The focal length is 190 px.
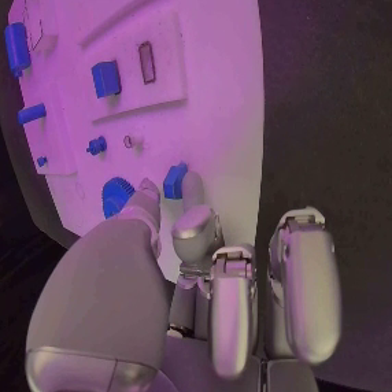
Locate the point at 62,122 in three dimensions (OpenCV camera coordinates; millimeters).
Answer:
(-167, -83, 197)

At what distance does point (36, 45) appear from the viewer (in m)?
0.14

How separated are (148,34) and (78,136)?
138 millimetres

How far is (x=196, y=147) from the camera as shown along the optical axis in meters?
0.14

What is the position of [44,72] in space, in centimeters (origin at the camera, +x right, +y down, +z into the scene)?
(-19.5, -14.7, 18.2)

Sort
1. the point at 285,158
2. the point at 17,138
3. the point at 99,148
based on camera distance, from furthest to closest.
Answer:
the point at 17,138 → the point at 99,148 → the point at 285,158

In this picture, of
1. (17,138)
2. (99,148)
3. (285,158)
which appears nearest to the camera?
(285,158)

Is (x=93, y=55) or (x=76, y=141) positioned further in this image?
(x=76, y=141)

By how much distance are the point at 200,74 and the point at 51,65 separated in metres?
0.20

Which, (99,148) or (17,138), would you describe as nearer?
(99,148)

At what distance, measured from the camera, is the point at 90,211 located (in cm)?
24.4

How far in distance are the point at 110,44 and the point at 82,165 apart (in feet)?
0.44

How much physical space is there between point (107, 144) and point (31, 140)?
202mm

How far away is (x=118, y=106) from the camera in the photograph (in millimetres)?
150

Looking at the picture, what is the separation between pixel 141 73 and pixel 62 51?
0.13 metres

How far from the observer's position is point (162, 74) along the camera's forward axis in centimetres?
12.6

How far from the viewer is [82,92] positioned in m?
0.17

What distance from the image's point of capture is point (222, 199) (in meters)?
0.15

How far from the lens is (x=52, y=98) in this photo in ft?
0.61

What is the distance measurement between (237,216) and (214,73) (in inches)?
3.40

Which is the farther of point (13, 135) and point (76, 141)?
point (13, 135)

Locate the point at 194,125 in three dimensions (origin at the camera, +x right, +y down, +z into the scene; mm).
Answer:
(-1, -42, 138)

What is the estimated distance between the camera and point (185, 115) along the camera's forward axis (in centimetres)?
13.7
